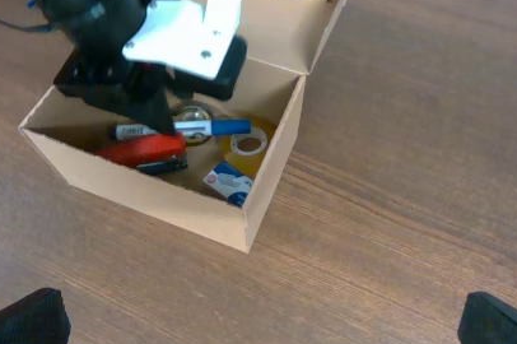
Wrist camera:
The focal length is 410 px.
Input: Does the tape roll near (x=245, y=147) lie left or right of the jaws? Reply in plain English.
Output: The answer is left.
Input: How far does the arm still need to advance before the fingertips are even with the tape roll near (x=245, y=147)? Reply in plain English.
Output: Looks like 30.8 centimeters.
